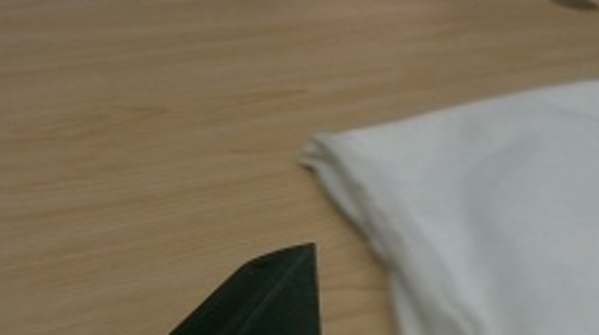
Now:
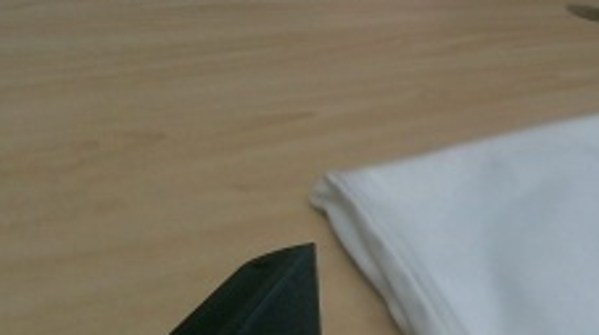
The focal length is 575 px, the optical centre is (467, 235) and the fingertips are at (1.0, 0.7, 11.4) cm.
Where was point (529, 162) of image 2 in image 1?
[508, 124]
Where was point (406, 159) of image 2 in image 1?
[390, 122]
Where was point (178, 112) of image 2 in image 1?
[178, 89]
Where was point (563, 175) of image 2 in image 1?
[539, 136]
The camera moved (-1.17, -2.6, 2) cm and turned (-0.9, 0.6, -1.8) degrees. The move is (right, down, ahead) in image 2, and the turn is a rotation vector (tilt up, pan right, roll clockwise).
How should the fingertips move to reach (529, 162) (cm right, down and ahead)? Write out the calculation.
In image 1: (508, 124)
Lens distortion: small
Corrected for the turn = (508, 124) rotated by (0.9, -0.6, 1.8) degrees = (506, 116)
Parallax in y = 116 - 162 = -46 px
Pixels from centre = 116 - 235 = -119 px
Depth = (focal length * move down - pixels from centre * move ahead) / parallax = (575 * (-2.6) - (-119) * 2) / (-46) = (-1495 - (-238)) / (-46) = -1257 / (-46) = 27.3 cm
Right of the camera = (x - centre x) * depth / focal length = (529 - 467) * 27.3 / 575 = 2.9 cm
Down from the camera = (y - centre y) * depth / focal length = (162 - 235) * 27.3 / 575 = -3.5 cm
From the fingertips = (right, down, depth) - fingertips = (2.9, -3.5, 27.3) - (1.0, 0.7, 11.4) = (1.9, -4.2, 15.9) cm
Between the fingers? no
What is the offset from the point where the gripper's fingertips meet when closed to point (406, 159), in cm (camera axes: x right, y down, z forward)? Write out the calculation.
In image 1: (390, 122)
Lens distortion: small
Corrected for the turn = (390, 122) rotated by (0.9, -0.6, 1.8) degrees = (387, 110)
Parallax in y = 110 - 159 = -49 px
Pixels from centre = 110 - 235 = -125 px
Depth = (focal length * move down - pixels from centre * move ahead) / parallax = (575 * (-2.6) - (-125) * 2) / (-49) = (-1495 - (-250)) / (-49) = -1245 / (-49) = 25.4 cm
Right of the camera = (x - centre x) * depth / focal length = (406 - 467) * 25.4 / 575 = -2.7 cm
Down from the camera = (y - centre y) * depth / focal length = (159 - 235) * 25.4 / 575 = -3.4 cm
From the fingertips = (right, down, depth) - fingertips = (-2.7, -3.4, 25.4) - (1.0, 0.7, 11.4) = (-3.7, -4.1, 14.0) cm
Between the fingers? no
